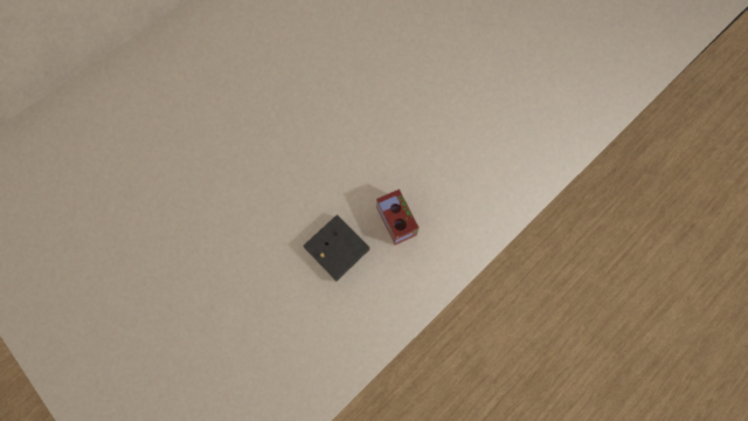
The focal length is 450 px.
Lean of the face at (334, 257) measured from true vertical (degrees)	90
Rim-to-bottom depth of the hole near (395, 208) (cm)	2
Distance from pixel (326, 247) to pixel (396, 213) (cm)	14
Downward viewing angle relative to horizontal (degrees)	71
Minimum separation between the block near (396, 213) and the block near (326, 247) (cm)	4
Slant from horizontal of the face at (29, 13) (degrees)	90
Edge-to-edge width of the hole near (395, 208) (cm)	2
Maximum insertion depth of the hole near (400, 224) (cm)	3
